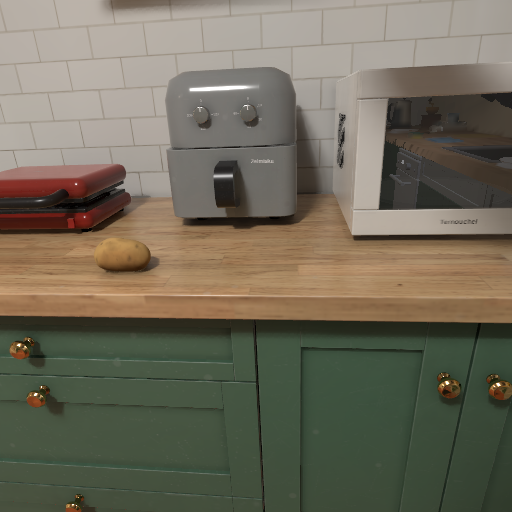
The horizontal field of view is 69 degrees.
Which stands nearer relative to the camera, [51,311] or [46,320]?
[51,311]

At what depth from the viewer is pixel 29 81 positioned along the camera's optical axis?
102.8 cm

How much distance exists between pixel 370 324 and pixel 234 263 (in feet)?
0.773

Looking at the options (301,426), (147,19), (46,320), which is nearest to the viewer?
(46,320)

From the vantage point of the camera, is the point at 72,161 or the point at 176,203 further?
the point at 72,161

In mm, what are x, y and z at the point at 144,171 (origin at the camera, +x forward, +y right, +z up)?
(1093, -327, 248)

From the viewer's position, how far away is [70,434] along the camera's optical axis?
727 millimetres

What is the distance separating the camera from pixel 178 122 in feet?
2.403

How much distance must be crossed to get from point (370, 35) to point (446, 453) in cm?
92.0

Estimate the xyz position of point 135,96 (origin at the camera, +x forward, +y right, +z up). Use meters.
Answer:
(1.016, -0.328, 0.435)

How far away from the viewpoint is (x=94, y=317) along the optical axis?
0.606 metres

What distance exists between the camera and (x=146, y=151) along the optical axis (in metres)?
1.070

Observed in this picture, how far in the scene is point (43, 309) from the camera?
0.560 meters

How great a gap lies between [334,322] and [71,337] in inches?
17.36

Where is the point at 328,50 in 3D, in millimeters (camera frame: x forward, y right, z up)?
(931, 181, 513)

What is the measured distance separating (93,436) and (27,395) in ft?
0.506

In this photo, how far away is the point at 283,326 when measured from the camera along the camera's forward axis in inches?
22.74

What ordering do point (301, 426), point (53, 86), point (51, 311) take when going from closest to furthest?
point (51, 311), point (301, 426), point (53, 86)

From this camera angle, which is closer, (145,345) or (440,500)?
(145,345)

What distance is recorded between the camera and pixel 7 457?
2.530 ft

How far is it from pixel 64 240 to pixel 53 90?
1.713ft

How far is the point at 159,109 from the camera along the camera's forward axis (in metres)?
1.023

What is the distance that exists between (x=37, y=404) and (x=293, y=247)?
0.526 metres
